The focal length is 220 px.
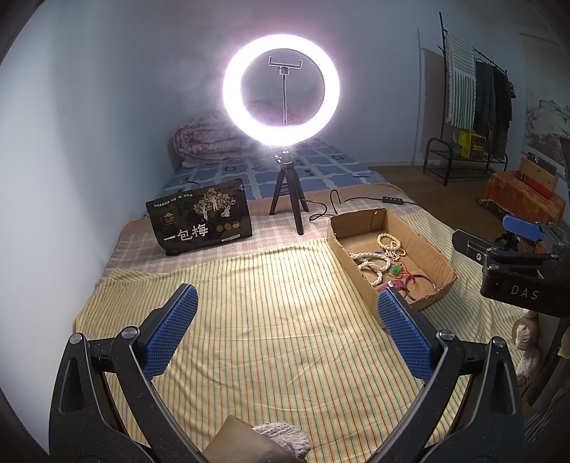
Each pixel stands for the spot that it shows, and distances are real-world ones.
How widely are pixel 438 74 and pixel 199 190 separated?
2.651m

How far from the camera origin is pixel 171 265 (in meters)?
0.456

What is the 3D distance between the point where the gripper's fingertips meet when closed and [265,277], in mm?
303

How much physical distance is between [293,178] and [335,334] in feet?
1.198

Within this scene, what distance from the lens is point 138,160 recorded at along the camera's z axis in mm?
713

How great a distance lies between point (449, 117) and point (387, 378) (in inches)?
84.65

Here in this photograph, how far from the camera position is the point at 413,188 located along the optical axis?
156.9 cm

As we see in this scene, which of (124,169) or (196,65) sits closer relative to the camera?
(124,169)

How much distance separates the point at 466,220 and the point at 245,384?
1.606 metres

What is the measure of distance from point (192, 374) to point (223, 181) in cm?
81.0

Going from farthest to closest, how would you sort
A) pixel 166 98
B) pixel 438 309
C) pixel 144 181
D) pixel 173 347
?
pixel 166 98 > pixel 144 181 > pixel 438 309 > pixel 173 347

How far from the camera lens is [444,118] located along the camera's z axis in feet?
4.732

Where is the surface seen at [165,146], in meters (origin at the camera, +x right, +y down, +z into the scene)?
(-0.657, -0.427, 1.020)

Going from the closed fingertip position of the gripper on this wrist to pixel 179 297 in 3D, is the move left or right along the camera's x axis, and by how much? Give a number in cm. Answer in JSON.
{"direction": "left", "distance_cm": 4.7}

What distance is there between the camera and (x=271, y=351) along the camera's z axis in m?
0.289

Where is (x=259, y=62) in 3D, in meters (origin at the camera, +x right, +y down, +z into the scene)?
(-0.054, -0.337, 0.364)

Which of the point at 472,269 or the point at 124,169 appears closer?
the point at 472,269

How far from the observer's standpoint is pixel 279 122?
0.449 meters

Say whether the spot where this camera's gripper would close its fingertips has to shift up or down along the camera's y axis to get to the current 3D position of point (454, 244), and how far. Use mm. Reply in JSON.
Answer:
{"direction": "up", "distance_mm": 19}

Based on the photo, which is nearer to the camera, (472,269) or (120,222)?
(472,269)

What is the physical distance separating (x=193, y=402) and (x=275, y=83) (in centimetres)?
173.7

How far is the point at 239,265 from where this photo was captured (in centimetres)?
45.0

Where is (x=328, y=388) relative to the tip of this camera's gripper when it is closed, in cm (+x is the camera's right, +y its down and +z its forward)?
(5.8, 18.7, 10.3)

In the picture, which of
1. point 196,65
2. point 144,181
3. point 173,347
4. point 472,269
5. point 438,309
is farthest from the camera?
point 196,65

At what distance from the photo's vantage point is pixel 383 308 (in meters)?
0.094

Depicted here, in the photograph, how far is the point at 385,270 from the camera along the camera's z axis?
40.8cm

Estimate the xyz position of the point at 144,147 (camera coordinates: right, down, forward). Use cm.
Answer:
(-61.0, -33.1, 76.5)
